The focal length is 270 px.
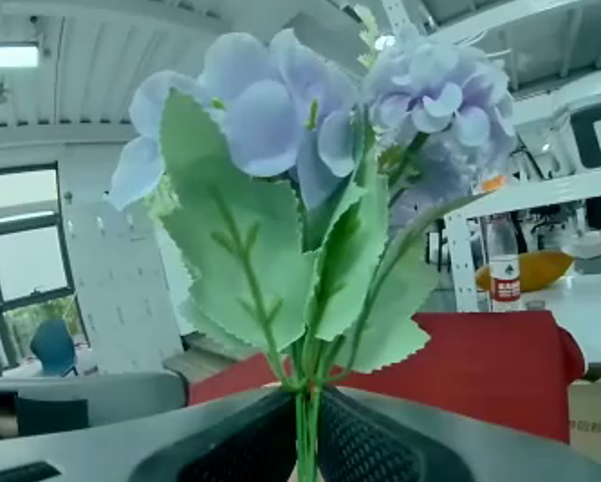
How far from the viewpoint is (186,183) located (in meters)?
0.082

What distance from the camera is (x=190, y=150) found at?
8.0 cm

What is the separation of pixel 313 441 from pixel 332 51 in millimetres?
6659

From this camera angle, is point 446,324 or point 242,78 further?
point 446,324

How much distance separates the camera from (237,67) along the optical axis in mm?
89

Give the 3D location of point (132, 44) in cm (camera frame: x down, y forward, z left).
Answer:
(-162.0, 179.1, 137.6)

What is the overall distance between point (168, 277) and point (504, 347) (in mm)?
2975

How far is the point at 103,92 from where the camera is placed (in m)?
2.230

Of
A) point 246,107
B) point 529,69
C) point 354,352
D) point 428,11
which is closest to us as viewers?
point 246,107

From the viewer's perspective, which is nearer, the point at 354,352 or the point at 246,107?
the point at 246,107

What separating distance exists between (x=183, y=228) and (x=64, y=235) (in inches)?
143.78

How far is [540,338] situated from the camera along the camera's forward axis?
35.8cm

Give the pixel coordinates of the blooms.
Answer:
(329, 116)

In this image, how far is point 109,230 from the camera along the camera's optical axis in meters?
2.404

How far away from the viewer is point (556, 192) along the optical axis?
0.442 metres

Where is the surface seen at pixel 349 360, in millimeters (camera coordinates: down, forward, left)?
(47, 100, -19)

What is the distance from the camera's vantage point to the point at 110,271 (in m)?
2.366

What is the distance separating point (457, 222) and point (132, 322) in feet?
9.446
